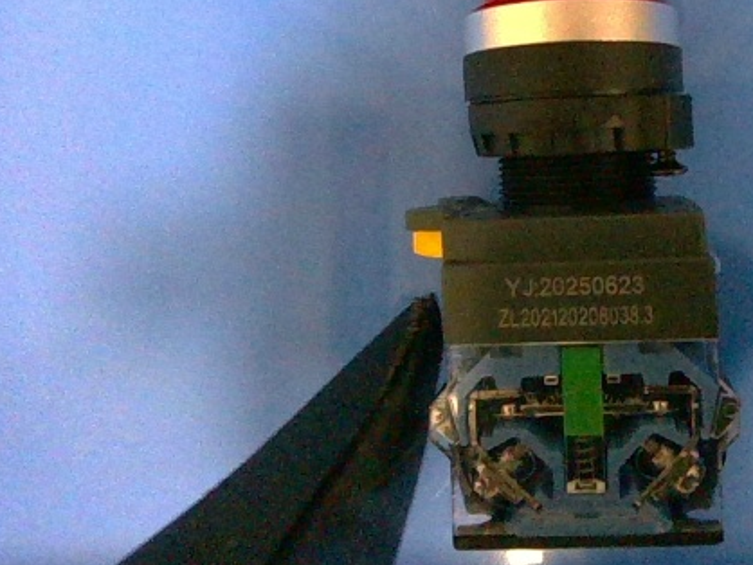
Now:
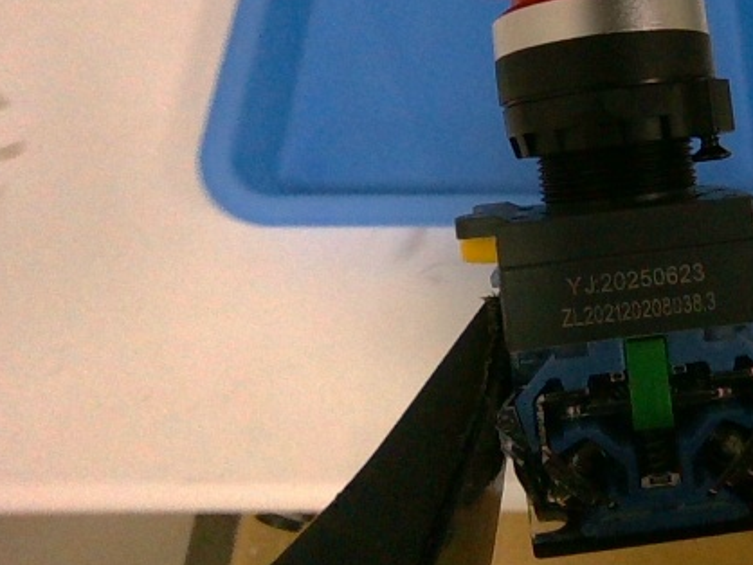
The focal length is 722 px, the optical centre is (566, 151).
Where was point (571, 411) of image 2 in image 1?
moved
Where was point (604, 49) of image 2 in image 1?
moved
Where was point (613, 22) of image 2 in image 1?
moved
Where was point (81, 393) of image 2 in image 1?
out of view
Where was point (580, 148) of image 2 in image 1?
moved
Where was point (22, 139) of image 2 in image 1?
out of view
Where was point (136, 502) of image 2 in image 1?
out of view
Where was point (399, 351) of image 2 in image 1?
out of view
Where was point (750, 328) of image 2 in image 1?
on the gripper
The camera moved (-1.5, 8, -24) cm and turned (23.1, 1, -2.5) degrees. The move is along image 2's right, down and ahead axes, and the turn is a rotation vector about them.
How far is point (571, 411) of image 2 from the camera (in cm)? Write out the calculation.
In image 1: it moved, so can't triangulate
Depth ≈ 8.1 cm
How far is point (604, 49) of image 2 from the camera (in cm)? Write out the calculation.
In image 1: it moved, so can't triangulate
Depth ≈ 8.1 cm
